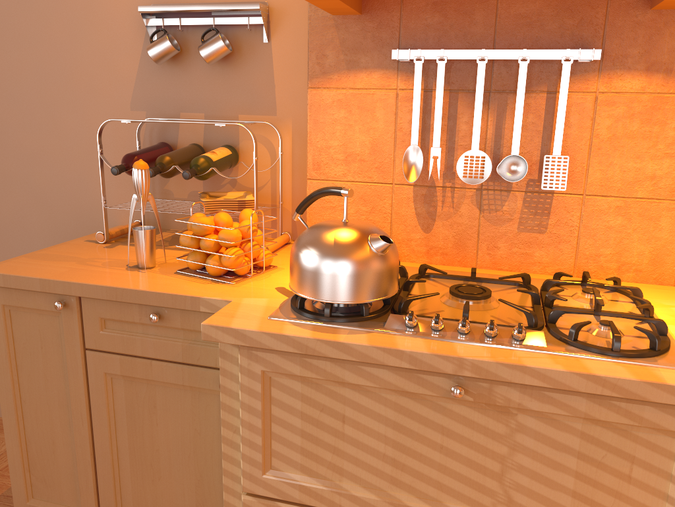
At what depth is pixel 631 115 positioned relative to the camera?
4.73ft

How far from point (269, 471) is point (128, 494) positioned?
0.57 meters

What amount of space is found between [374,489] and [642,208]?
3.16 feet

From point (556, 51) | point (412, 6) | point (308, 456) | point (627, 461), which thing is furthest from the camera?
point (412, 6)

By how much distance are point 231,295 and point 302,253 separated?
249 millimetres

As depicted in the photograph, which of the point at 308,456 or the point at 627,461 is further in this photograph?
the point at 308,456

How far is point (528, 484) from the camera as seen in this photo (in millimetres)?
1107

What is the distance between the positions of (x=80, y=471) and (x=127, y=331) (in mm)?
461

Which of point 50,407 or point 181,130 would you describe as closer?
point 50,407

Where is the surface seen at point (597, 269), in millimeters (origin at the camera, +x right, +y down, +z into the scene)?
(689, 43, 1548)

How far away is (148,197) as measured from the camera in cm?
154

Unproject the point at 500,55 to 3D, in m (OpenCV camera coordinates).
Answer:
(0.41, -0.49, 1.46)

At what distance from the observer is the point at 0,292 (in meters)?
1.53

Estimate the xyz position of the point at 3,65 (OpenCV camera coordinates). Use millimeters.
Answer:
(-1180, -665, 2066)

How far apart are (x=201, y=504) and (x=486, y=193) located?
1117mm

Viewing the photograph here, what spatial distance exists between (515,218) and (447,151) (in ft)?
0.84

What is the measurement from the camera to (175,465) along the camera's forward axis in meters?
1.52

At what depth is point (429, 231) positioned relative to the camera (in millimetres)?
1645

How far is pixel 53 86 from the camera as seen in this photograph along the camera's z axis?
80.0 inches

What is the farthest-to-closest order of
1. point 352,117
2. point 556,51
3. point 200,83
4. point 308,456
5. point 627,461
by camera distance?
point 200,83 > point 352,117 > point 556,51 > point 308,456 > point 627,461

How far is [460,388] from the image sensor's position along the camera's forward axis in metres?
1.07

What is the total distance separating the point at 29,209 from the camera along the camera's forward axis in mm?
2182

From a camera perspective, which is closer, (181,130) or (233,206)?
(233,206)
